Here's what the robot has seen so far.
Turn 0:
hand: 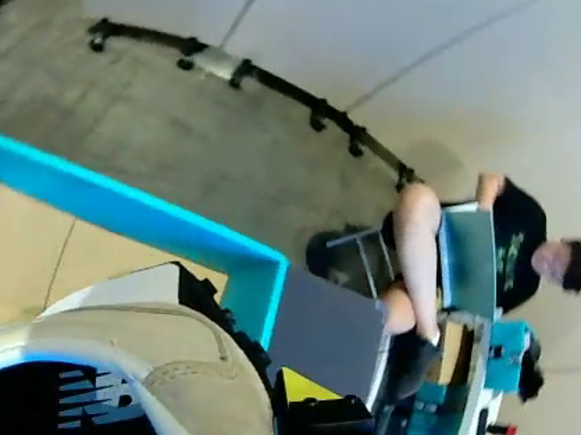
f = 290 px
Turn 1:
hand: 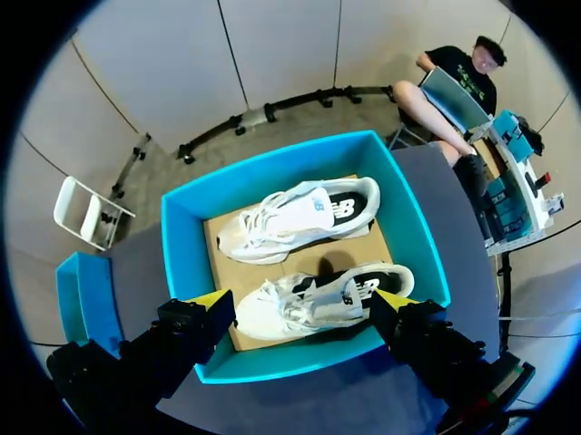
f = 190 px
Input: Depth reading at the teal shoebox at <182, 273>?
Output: approx. 0.249 meters
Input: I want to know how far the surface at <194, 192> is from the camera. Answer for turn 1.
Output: approx. 0.273 meters
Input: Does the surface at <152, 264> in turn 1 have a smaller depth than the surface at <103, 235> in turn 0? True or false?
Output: false
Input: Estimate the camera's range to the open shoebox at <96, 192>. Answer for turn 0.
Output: approx. 0.207 meters
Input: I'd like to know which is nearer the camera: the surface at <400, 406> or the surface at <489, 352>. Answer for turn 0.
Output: the surface at <489, 352>
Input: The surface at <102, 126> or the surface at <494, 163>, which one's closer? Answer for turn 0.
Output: the surface at <102, 126>
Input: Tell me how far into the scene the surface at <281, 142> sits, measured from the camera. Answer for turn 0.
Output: approx. 1.525 meters
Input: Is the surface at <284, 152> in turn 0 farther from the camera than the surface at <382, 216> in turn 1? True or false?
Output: true
